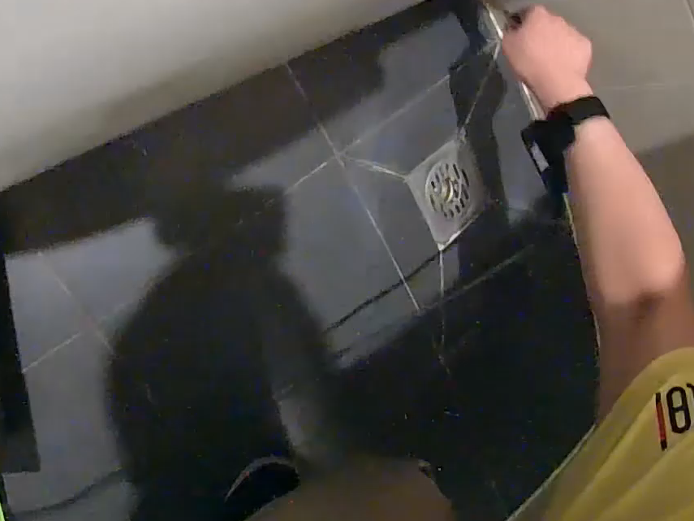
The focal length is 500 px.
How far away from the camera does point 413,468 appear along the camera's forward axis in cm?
65.8

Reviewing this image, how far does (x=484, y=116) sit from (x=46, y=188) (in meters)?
0.51

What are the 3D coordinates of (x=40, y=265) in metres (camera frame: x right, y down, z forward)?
(-0.273, 0.010, 0.389)

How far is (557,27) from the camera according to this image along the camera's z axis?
1.314ft

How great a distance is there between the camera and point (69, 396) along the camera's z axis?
0.42 metres

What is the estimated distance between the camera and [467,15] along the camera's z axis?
565 mm

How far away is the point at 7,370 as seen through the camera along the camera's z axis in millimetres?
385

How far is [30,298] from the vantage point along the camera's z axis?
388 millimetres

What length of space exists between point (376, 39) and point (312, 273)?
262 mm

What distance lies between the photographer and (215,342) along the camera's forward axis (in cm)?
48.4

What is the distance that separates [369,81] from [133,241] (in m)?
0.30

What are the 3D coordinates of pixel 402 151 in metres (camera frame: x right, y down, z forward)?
(0.064, -0.120, 0.553)

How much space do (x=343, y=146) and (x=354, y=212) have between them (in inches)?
2.78

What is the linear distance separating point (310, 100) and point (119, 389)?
0.35m

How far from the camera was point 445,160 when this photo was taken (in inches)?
23.02

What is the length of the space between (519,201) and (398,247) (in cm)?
21.2

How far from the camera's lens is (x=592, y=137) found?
0.35 m

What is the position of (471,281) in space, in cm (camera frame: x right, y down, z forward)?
(16.3, 2.9, 63.4)
